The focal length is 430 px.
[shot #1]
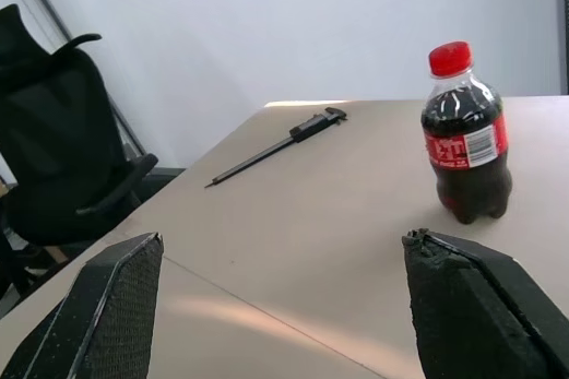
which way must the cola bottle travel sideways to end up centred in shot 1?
left

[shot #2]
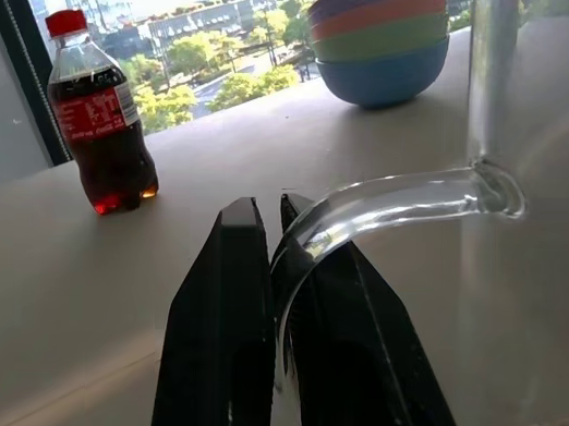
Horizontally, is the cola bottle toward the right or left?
left

